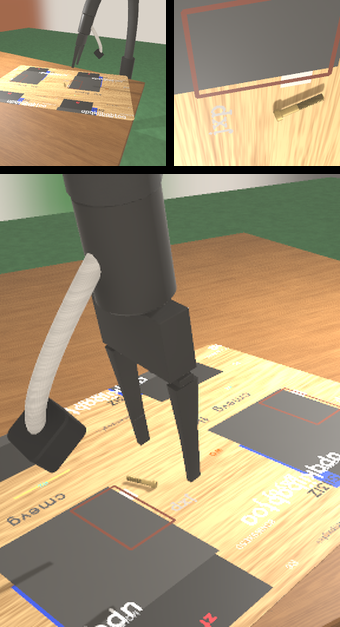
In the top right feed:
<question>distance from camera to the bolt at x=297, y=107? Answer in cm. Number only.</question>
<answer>19.2</answer>
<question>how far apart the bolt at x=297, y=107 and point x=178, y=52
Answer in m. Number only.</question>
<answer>0.084</answer>
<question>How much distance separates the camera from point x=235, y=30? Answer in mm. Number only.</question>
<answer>152</answer>
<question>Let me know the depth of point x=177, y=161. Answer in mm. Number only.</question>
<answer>202</answer>
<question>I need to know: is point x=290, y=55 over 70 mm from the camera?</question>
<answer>yep</answer>
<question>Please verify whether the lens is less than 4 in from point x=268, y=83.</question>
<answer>nope</answer>
